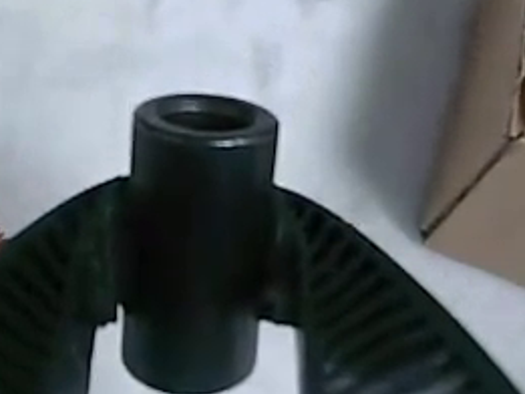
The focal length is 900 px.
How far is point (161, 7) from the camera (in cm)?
22.9
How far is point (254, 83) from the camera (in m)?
0.221
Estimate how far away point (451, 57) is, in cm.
23.3
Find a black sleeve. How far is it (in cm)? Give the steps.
Location: (204, 147)
Endpoints: (119, 242), (272, 247)
Size in the image = sqrt((272 - 119)^2 + (247 - 242)^2) = 153 px
Real size: about 2.1 cm
Distance = focal length * real size / size in the image = 900 * 2.1 / 153 = 12.4 cm
